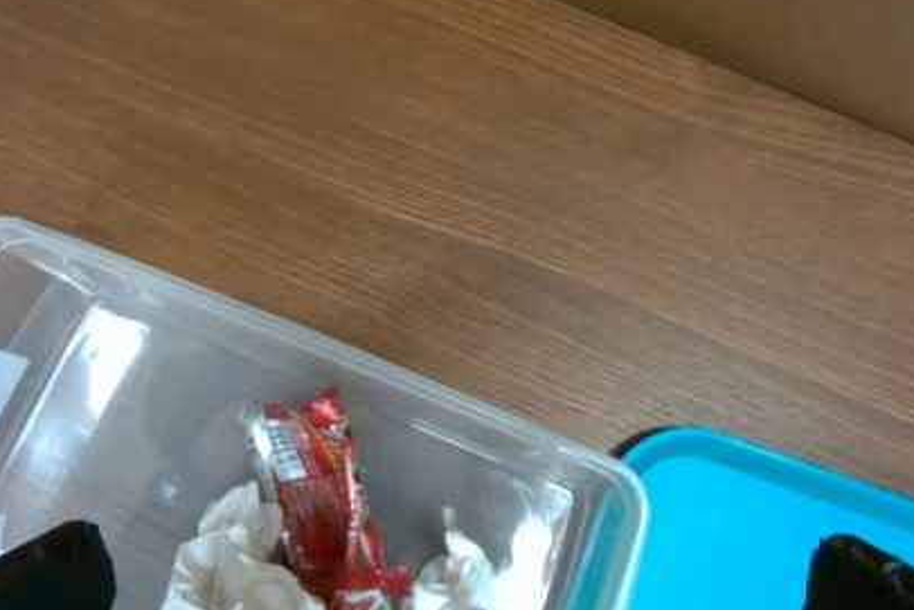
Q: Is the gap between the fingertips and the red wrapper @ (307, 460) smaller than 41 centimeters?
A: yes
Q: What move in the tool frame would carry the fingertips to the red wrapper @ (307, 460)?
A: left: 7.6 centimeters / down: 15.5 centimeters / forward: 21.9 centimeters
